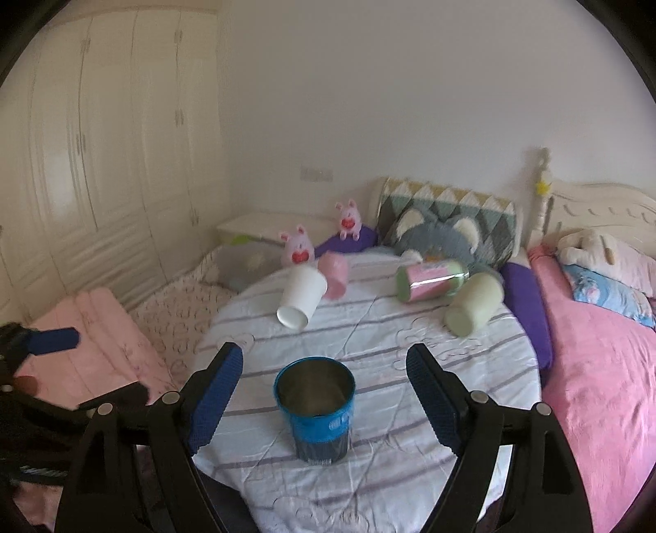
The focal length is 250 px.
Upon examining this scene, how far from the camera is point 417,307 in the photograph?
43.4 centimetres

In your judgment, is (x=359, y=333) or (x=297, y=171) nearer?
(x=359, y=333)

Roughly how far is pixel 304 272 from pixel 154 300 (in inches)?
49.45

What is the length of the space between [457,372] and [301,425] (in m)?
0.239

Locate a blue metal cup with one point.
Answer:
[315, 414]

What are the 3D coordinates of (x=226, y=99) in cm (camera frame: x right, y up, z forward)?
(-79.2, 149.3, 156.8)

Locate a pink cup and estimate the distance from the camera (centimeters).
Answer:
(334, 272), 45.1 centimeters

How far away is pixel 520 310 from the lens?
1.971 feet

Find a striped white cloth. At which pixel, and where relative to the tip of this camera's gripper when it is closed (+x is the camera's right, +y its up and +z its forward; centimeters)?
(383, 372), offset (7.9, -8.6, 18.8)

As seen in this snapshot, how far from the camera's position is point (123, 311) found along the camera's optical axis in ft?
2.810

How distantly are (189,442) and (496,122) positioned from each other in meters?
1.395

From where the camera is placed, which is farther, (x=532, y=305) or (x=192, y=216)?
(x=192, y=216)

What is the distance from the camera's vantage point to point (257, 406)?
27.8 cm

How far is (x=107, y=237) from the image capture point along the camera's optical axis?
1.219 meters

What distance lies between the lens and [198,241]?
1909 mm

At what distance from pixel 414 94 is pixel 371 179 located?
1.844 feet

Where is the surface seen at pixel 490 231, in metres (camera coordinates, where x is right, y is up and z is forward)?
(0.728, 0.219, 0.911)

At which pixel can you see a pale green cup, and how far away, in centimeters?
[473,303], 33.9 centimeters

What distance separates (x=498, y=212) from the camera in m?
0.898

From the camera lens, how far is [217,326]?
0.407 meters

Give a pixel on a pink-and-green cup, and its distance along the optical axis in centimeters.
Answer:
[431,281], 41.7 centimeters

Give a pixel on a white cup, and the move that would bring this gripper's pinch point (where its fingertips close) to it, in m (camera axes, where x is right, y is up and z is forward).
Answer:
[301, 301], offset (-0.035, 0.006, 0.258)

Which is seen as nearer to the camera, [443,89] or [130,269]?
[443,89]
